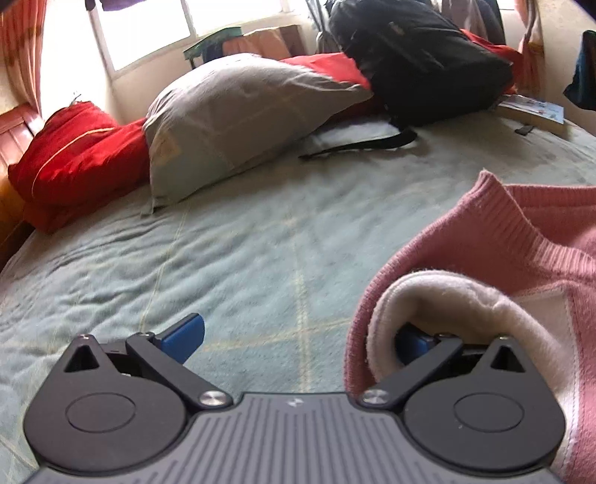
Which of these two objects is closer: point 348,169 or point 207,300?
point 207,300

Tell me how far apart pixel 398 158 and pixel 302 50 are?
1498mm

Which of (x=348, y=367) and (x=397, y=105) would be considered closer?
(x=348, y=367)

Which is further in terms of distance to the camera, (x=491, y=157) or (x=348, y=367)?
(x=491, y=157)

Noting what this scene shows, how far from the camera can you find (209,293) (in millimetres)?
251

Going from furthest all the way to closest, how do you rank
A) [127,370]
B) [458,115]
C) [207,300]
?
[458,115], [207,300], [127,370]

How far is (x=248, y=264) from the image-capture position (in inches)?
10.70

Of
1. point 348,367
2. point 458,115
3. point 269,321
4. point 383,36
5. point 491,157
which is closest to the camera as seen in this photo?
point 348,367

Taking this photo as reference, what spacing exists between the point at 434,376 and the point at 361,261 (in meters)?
0.17

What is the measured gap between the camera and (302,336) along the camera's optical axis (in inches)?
7.55

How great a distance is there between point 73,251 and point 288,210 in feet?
1.44

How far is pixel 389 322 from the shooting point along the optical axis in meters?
0.11

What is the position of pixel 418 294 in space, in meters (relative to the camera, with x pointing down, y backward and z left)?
(0.018, -0.106, -0.051)

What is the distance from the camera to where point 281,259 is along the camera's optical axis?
0.872ft

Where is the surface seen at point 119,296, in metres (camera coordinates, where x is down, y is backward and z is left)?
(0.055, -0.276, 0.207)

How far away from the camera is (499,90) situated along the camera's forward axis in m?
0.43

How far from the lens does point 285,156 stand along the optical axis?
0.47 meters

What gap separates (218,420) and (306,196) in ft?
1.04

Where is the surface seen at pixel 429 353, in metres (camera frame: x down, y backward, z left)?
(0.034, -0.080, -0.045)

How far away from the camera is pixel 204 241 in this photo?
1.056ft

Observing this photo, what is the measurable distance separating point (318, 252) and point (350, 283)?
5.1cm

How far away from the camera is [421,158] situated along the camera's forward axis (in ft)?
1.19

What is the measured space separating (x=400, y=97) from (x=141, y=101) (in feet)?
7.39
